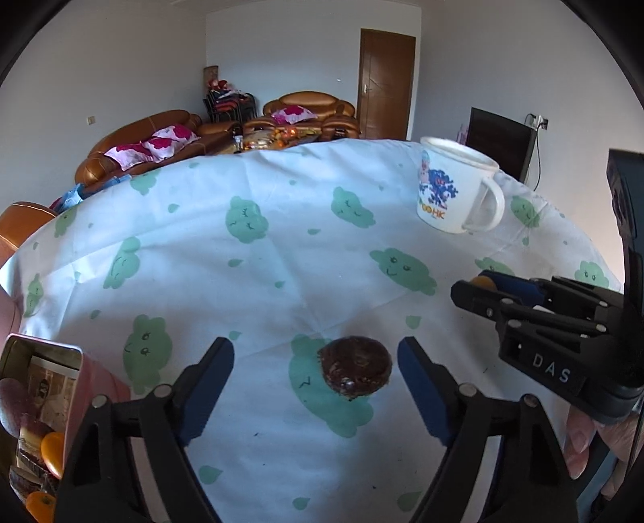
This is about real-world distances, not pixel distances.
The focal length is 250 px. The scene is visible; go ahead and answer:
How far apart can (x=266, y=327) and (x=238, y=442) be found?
80 millimetres

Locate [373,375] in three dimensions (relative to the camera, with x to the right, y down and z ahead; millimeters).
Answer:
(31, 53, 119)

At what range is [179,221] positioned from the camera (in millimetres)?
238

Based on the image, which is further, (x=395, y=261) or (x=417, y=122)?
(x=417, y=122)

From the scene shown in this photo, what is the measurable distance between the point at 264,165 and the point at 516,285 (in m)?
0.281

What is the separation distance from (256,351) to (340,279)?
0.087 metres

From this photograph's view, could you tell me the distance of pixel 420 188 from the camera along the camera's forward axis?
263 mm

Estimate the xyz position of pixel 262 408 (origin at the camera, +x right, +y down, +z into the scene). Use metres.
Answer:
(-0.030, 0.075, 0.122)

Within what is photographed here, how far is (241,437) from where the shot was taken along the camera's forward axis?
108mm

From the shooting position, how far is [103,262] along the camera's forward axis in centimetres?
19.9

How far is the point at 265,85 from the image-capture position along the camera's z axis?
3.092m

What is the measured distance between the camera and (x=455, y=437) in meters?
0.050

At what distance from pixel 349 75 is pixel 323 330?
425.2 cm

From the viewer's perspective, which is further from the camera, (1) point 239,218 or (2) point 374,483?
(1) point 239,218

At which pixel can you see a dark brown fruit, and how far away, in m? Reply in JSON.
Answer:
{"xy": [356, 368], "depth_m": 0.120}

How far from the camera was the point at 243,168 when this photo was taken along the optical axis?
26.1 centimetres

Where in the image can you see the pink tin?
[81, 362]

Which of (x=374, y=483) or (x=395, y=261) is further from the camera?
(x=395, y=261)

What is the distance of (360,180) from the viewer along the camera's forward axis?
0.957ft
